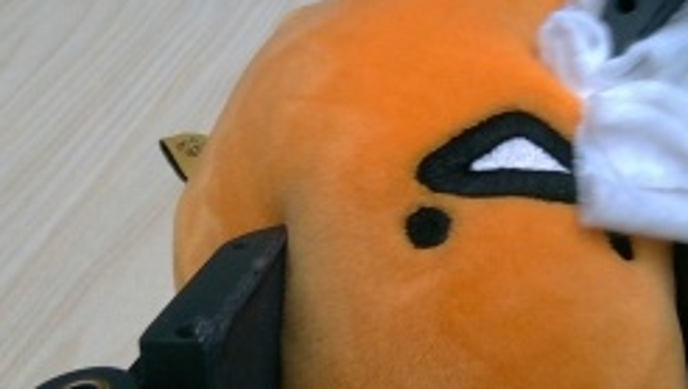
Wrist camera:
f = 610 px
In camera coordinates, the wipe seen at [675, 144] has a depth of 8.3 centimeters.
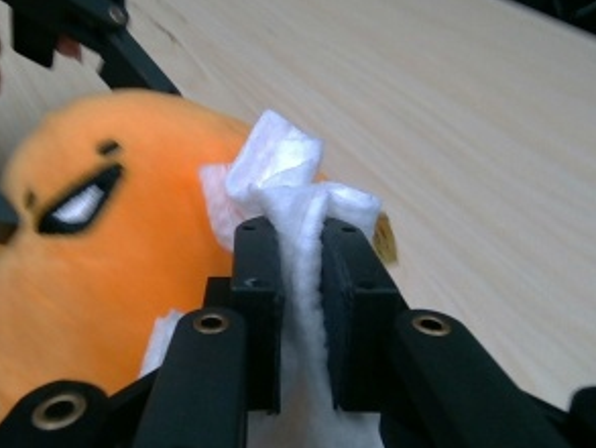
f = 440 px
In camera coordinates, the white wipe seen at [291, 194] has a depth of 11.0 centimeters.
